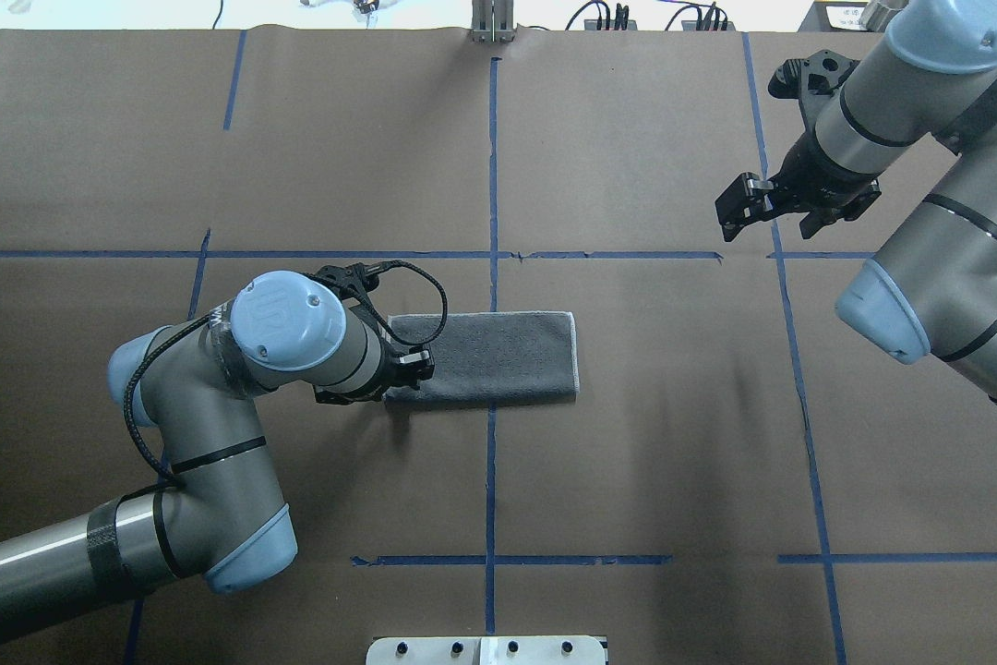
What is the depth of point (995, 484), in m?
0.79
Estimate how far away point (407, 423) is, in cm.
81.5
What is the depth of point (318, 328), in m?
0.49
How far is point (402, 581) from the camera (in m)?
0.75
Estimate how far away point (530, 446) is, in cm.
80.2
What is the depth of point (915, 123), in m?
0.48
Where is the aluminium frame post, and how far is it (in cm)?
(492, 20), 99.1 cm
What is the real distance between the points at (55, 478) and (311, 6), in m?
0.90
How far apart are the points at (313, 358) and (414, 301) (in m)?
0.36
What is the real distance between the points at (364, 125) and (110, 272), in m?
0.41
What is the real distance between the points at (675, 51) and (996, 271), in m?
0.70
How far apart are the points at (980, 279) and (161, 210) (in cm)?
96.3
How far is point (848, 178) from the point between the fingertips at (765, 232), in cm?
16.1
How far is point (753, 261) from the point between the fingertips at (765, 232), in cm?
17.8
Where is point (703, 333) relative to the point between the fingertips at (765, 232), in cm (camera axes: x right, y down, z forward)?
-2.9, 11.4, 13.5
